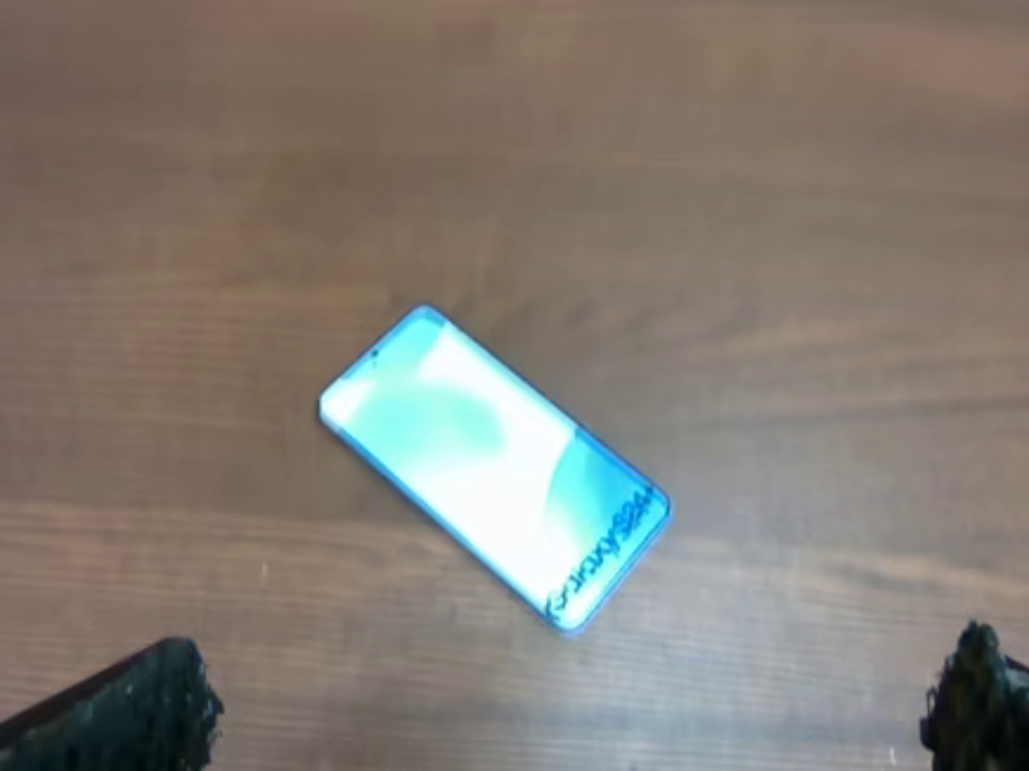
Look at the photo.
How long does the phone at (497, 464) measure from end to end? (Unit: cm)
16.0 cm
